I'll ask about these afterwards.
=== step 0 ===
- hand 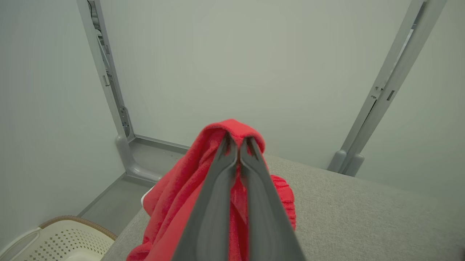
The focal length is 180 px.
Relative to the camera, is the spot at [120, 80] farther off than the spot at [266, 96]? Yep
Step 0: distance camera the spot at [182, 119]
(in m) 0.810 m
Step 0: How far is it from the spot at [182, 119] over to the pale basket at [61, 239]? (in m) 0.558 m
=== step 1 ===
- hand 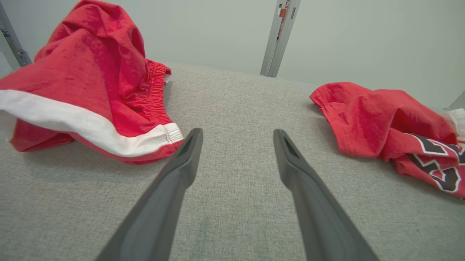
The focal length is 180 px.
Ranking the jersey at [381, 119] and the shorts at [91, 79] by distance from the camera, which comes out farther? The jersey
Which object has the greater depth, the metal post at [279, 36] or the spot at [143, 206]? The metal post at [279, 36]
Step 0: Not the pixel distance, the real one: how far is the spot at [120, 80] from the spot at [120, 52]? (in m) 0.124 m
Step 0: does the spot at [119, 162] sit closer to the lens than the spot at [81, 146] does Nope
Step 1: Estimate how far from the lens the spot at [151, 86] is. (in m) 0.233 m
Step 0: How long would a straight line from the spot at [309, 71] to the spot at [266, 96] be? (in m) 0.163 m
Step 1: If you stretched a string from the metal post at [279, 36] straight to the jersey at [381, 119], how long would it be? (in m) 0.562 m
